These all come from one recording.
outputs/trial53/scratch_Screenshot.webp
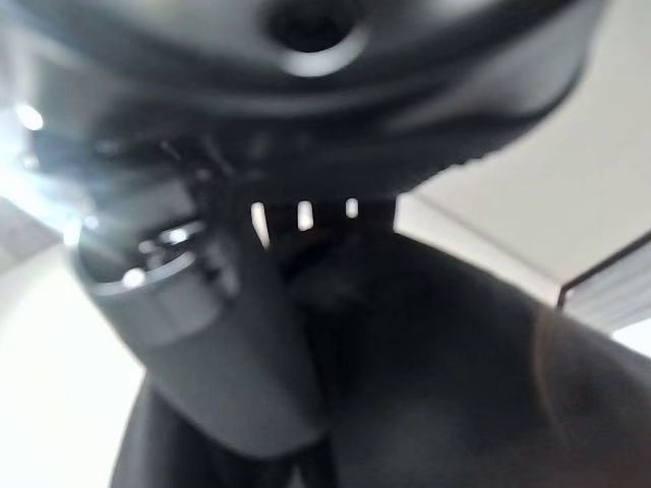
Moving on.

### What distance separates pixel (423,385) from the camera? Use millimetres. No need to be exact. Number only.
105

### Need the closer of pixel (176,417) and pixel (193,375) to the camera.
pixel (193,375)

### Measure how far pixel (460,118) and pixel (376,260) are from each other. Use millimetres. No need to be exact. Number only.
75

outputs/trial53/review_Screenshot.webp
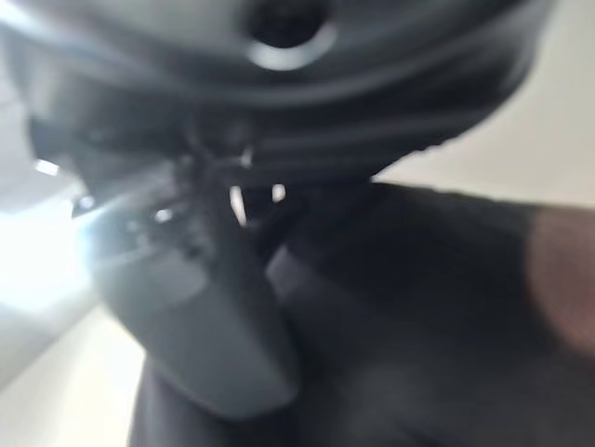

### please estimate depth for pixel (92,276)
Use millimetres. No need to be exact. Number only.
67

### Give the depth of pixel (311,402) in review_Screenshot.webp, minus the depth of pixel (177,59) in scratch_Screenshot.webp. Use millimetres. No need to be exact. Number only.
40

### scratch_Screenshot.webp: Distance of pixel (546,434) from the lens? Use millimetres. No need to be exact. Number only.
95

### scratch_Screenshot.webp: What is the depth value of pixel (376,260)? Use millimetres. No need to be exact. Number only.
135

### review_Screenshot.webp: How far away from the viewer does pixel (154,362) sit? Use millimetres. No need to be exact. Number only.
84

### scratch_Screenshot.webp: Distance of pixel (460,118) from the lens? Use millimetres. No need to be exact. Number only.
68

